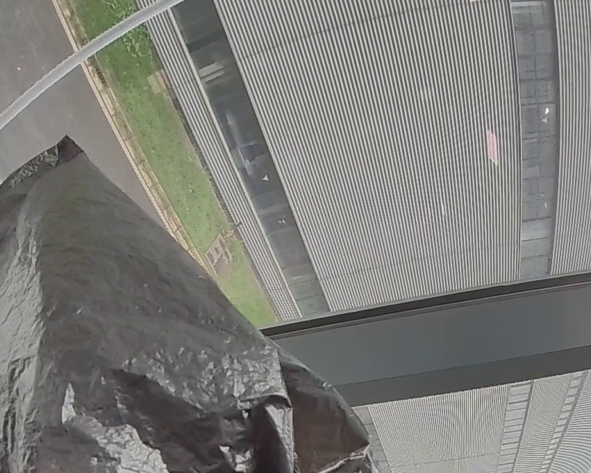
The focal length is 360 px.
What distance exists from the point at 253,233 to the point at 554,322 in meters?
0.521

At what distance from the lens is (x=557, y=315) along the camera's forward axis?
1.612ft

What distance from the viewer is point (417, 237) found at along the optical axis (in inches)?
22.77

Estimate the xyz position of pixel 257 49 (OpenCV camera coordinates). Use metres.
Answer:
(-0.055, -0.255, 0.491)

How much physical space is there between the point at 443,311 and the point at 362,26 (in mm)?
459

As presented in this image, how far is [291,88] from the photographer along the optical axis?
20.20 inches

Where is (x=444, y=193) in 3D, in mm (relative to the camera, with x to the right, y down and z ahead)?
(229, -76, 548)

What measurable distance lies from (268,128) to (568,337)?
0.555 metres

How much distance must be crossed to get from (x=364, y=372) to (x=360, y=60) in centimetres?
45.4

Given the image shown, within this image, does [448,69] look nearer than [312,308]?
Yes

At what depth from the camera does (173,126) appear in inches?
23.81

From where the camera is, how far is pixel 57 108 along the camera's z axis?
549 millimetres

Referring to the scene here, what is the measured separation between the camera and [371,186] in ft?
1.820

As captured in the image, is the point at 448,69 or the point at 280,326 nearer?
the point at 448,69

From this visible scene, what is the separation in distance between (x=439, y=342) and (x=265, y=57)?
49.3 centimetres

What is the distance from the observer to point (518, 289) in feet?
1.867

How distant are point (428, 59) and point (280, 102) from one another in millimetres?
210

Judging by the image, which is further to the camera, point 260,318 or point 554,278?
point 260,318

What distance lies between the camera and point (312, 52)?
0.484 meters

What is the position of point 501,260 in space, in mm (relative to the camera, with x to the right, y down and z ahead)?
(360, 25, 581)

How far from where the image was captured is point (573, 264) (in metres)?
0.547
